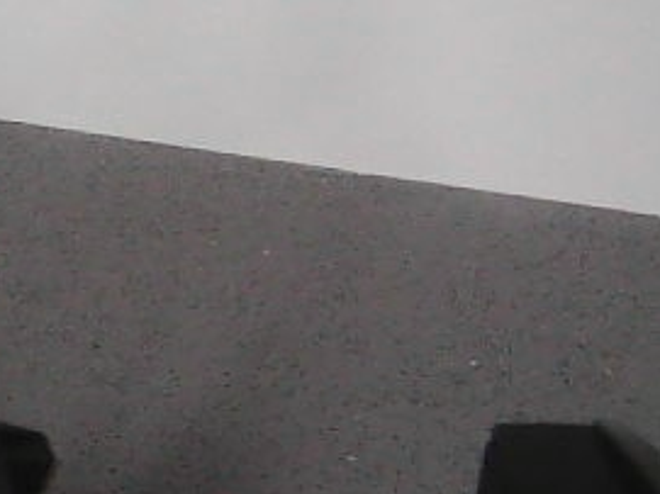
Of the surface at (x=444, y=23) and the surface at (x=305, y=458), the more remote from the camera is the surface at (x=444, y=23).
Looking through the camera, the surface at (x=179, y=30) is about 26.4 inches away.
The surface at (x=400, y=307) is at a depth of 23.4 inches.
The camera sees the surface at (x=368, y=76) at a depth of 25.7 inches.
